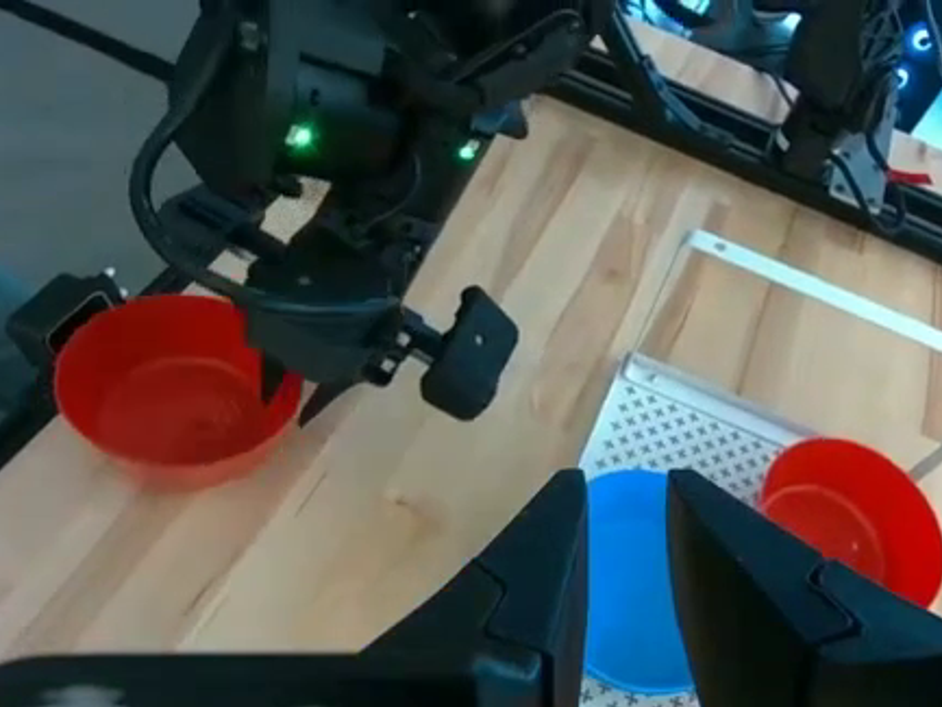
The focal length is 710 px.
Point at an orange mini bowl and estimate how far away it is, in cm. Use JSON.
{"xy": [159, 403], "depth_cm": 41.7}
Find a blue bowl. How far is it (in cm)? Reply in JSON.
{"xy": [634, 649], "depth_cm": 39.1}
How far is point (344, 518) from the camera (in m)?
0.408
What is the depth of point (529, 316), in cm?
51.7
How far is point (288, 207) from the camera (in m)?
0.513
